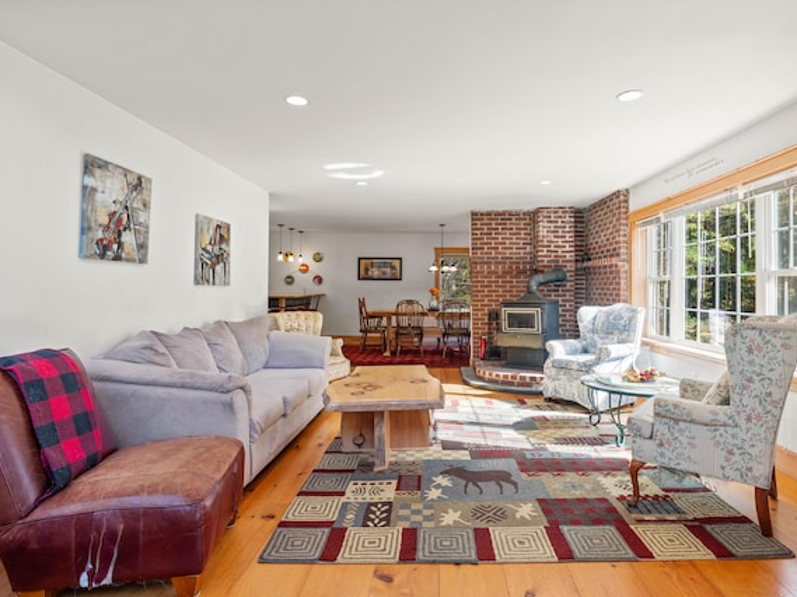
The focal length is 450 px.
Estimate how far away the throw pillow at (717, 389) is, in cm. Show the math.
Edge pixels: (727, 371), (708, 404)
Real size ~ 20.1 cm
Size in the image = sqrt((727 - 708)**2 + (404 - 371)**2) = 38 px
Depth = focal length * real size / size in the image = 450 * 20.1 / 38 = 238.0 cm
